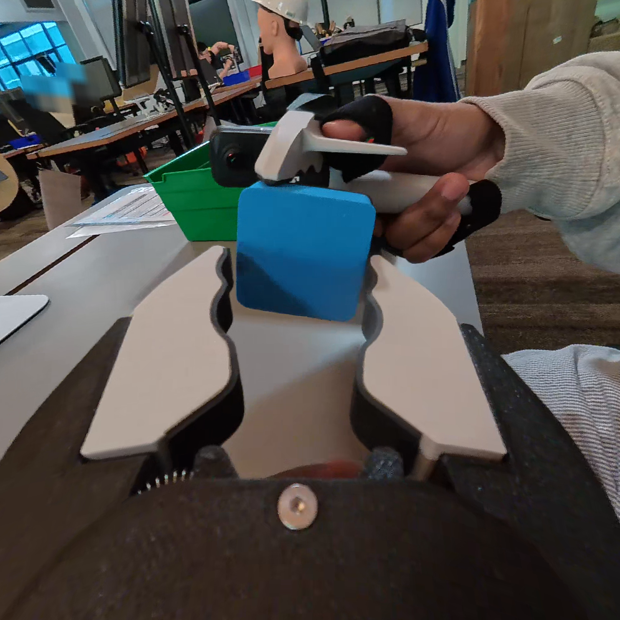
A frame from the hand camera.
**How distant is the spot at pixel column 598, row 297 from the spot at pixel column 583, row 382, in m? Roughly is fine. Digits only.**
1.16

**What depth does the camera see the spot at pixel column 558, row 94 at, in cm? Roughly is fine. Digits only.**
20

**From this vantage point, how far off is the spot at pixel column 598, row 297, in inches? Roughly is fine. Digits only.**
45

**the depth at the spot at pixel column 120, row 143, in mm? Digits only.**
2124

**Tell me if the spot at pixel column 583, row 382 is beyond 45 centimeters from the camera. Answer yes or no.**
no

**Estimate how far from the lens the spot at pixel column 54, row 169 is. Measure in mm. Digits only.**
2466

